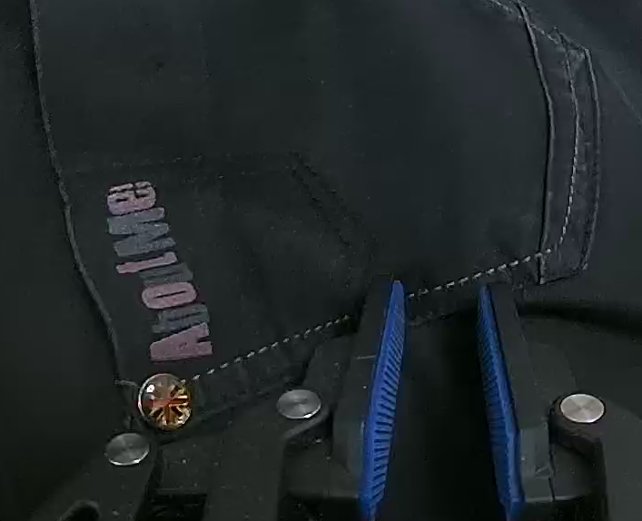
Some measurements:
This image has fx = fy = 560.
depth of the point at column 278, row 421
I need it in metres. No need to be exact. It's about 0.08 m away.
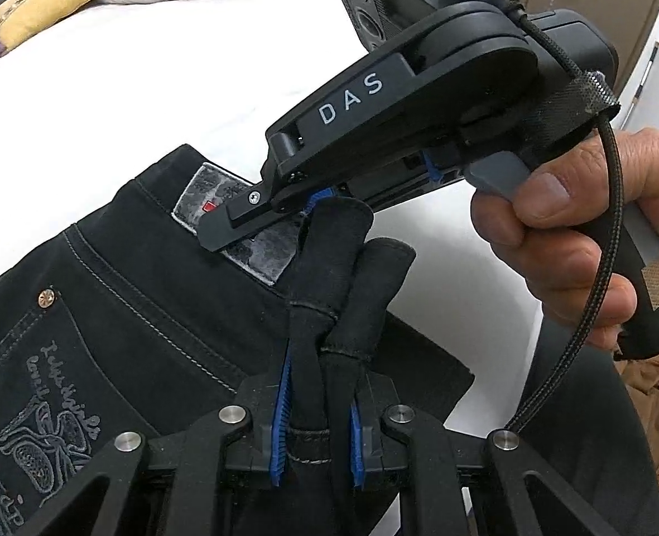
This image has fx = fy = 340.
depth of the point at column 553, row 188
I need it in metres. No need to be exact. It's about 0.09 m away.
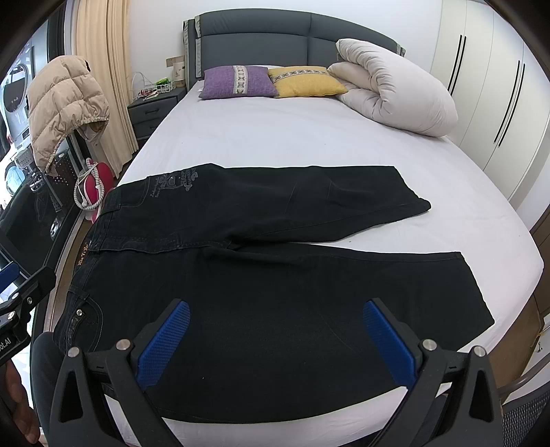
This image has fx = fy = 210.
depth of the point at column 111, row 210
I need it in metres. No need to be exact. It's about 0.31 m away.
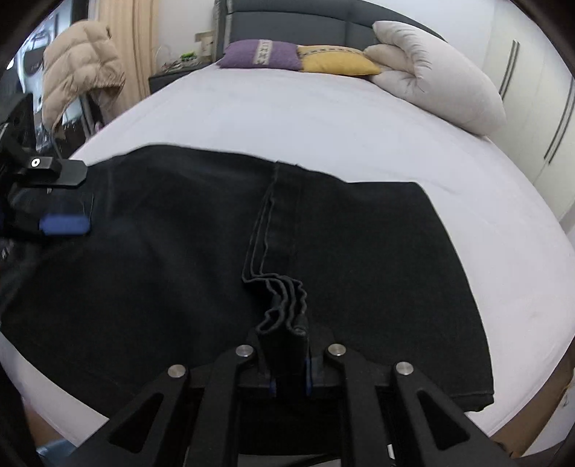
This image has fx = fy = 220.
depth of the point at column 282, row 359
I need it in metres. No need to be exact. It's about 0.07 m away.
